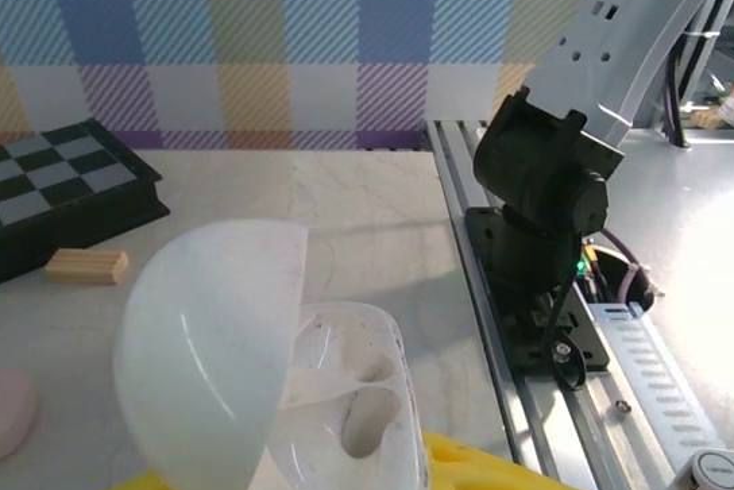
Which side of the lid @ (x=211, y=317), left or right from the camera's view, is farther from the wooden block @ (x=73, y=266) for a hand to reach in?
A: right
B: left
Answer:
A
To find the wooden block @ (x=73, y=266) in the image after spotting the lid @ (x=211, y=317), should I look left or right?
A: left
B: right
Answer:
A
Sorting items by how far they are from the camera, closest first, does the lid @ (x=211, y=317) come after the wooden block @ (x=73, y=266)?
A: yes
B: no
Answer:
B
